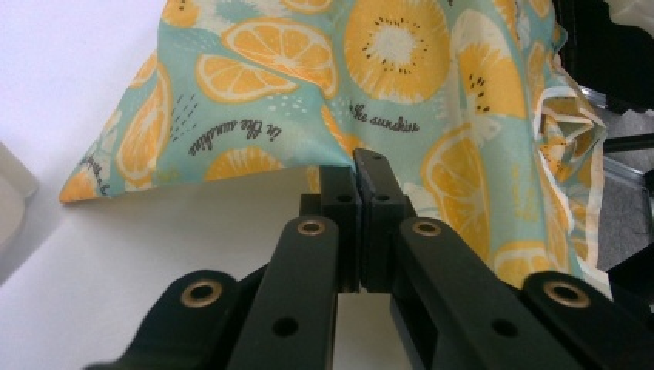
Please tell me the depth of the spot at (36, 67) as seen from the camera.

The camera is 8.8 inches from the spot at (36, 67).

Determine whether the spot at (346, 178) is positioned at a distance of less than 2 inches from the camera. Answer yes or no.

No.

Say the depth of the spot at (625, 247).

That's 43.3 inches.

Measure the straight-line distance from the spot at (113, 279) to the spot at (335, 211).

Roughly 5.5 inches.

Let me know the depth of the spot at (335, 211).

3.5 inches, roughly.

What's nearer the camera in this picture, the spot at (93, 122) or the spot at (113, 279)?

The closer one is the spot at (113, 279).

please estimate depth for the spot at (37, 272)

6.3 inches.

